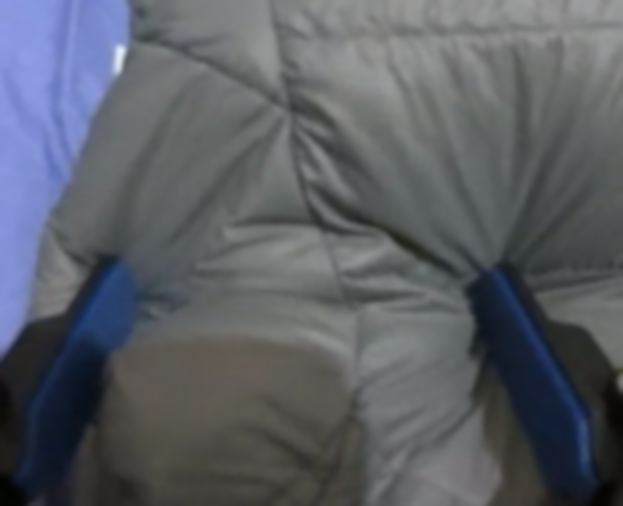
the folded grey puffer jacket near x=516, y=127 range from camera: 10.7 cm.
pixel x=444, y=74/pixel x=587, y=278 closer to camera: Pixel x=444, y=74.
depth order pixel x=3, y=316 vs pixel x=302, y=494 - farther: Pixel x=3, y=316.
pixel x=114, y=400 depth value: 9.9 cm.
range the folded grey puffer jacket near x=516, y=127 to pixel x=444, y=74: 2.0 cm.
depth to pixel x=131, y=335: 11.1 cm.
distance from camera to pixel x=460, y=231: 11.3 cm.
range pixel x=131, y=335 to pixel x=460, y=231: 7.2 cm.
